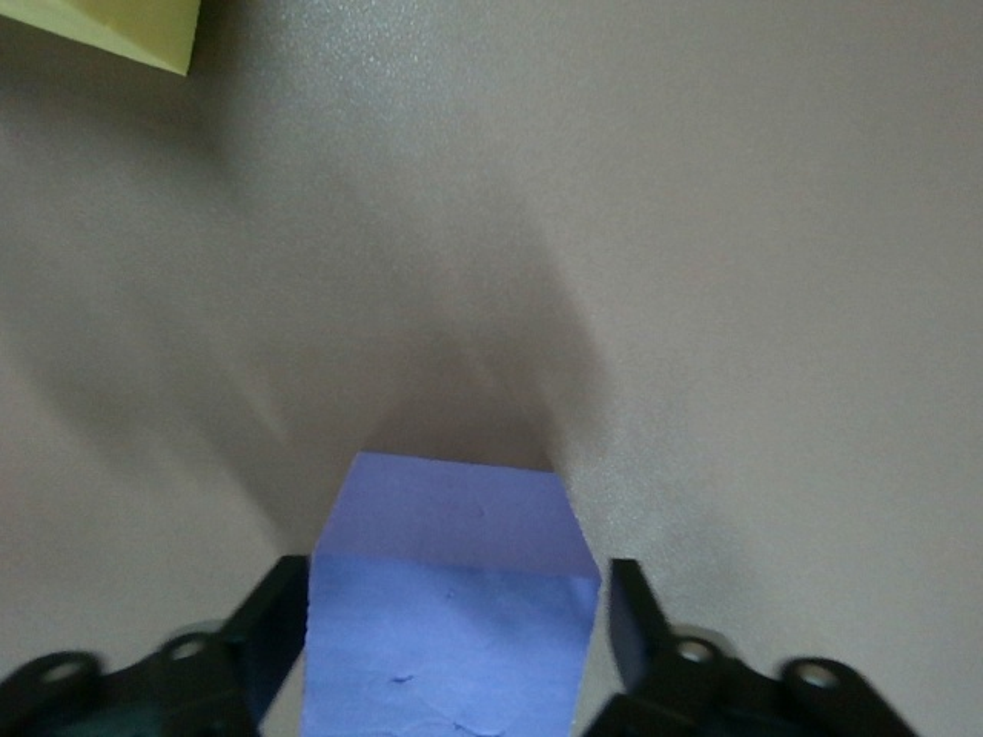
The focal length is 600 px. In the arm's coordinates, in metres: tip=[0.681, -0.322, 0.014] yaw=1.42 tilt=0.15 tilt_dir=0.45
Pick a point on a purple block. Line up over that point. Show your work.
Purple block: at (455, 613)
Going straight down, the gripper lands at: (458, 600)
Error right in the picture ~ -0.001 m
Error up in the picture ~ 0.023 m (as if seen from straight overhead; perspective puts the point's pixel below the landing spot)
Picture right, in the arm's axes = (cos(yaw), sin(yaw)) = (cos(1.42), sin(1.42)) = (0.150, 0.989)
Picture up, in the arm's axes = (-sin(yaw), cos(yaw)) = (-0.989, 0.150)
Move = error right * picture right + error up * picture up = -0.001 * (0.150, 0.989) + 0.023 * (-0.989, 0.150) = (-0.023, 0.002) m
New position = tip + move = (0.681, -0.322) + (-0.023, 0.002) = (0.658, -0.320) m
Distance to move = sqrt((-0.023)**2 + 0.002**2) = 0.023 m
Lined up to begin with (within 0.02 m)? 0.023 >= 0.02, so no
